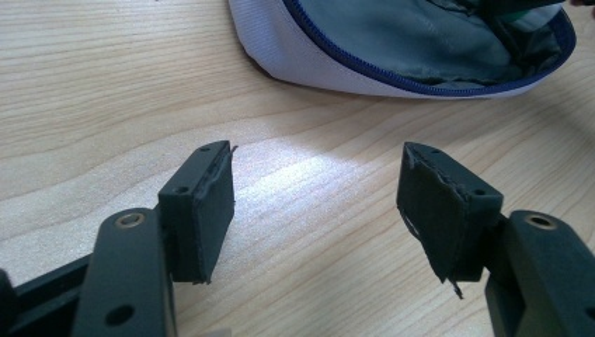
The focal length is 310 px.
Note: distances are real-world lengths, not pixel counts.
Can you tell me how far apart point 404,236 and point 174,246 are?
0.339ft

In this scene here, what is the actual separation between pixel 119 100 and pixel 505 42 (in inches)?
10.65

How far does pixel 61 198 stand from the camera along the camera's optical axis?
10.0 centimetres

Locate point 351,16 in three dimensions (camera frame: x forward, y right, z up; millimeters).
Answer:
(187, 33, 94)

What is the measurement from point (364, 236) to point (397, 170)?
0.141 ft

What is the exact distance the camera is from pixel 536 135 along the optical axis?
0.213 metres

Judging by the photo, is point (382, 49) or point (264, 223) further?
point (382, 49)

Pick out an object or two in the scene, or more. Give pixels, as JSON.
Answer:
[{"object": "pencil case", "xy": [392, 63]}]

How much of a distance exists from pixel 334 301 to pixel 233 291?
0.038 meters

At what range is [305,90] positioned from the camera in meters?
0.158

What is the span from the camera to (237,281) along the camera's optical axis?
0.351 ft

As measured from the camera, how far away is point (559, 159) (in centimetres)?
20.9

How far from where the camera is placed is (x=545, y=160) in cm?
20.2

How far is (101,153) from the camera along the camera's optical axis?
0.111 m

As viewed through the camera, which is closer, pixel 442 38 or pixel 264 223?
pixel 264 223

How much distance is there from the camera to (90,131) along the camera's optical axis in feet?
0.372

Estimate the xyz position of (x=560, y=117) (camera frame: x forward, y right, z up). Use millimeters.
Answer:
(236, 205, 40)

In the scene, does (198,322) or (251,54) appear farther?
(251,54)
